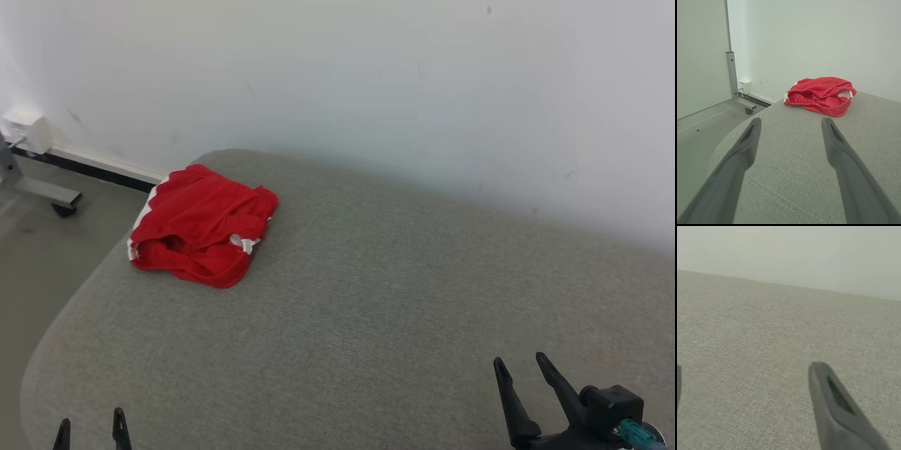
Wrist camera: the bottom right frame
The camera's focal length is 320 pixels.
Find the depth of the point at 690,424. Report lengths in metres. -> 0.225
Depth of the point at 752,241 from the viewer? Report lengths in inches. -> 25.5
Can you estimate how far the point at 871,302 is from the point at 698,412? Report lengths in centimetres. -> 23.5
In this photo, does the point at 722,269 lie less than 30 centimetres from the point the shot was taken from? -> no
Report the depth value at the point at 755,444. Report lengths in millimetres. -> 206
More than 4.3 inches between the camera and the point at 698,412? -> yes
